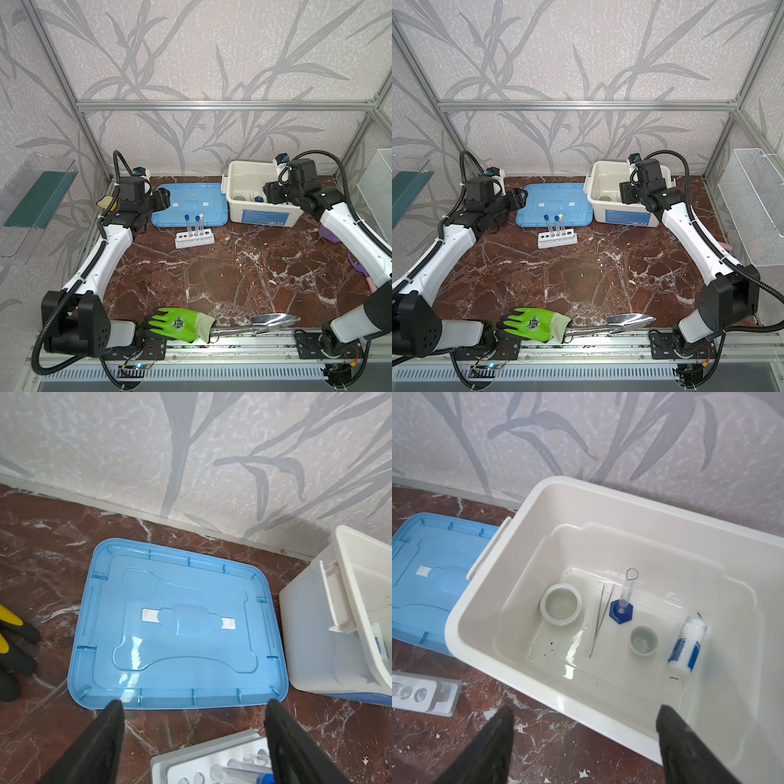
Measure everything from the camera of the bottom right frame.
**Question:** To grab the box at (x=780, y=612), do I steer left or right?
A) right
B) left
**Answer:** A

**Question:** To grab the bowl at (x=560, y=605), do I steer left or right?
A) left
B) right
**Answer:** A

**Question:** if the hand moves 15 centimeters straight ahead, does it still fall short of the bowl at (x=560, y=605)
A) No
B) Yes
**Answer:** B

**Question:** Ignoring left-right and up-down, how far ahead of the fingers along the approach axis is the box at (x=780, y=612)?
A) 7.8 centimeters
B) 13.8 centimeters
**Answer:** B

